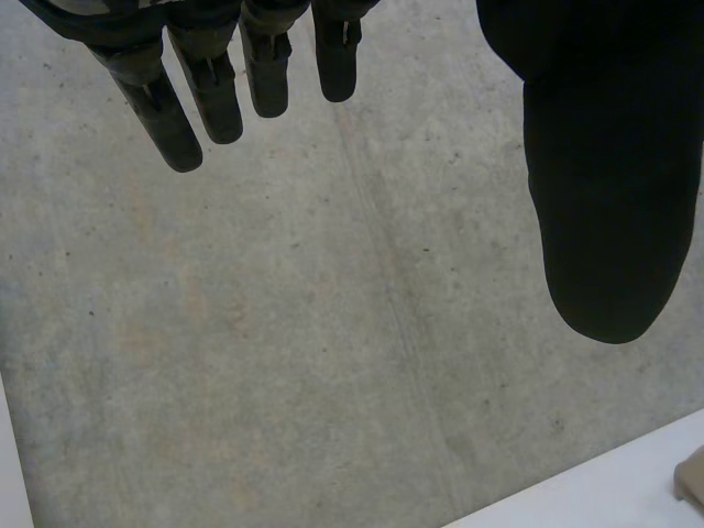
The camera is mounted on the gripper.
Guess how far the surface at x=430, y=17 is from the lens. Roughly is fine.
approximately 79 cm
Where along the depth axis is the surface at x=240, y=151, counting from the camera? Roughly is fine.
approximately 69 cm
Distance between the surface at x=240, y=151 and the surface at x=188, y=242 please
Roughly is fine.
approximately 17 cm
By what amount is the surface at x=406, y=121 deeper than the surface at x=188, y=242? Roughly is fine.
approximately 10 cm
What's the z-distance of the surface at x=271, y=378 from the camera? Roughly is fine.
approximately 65 cm
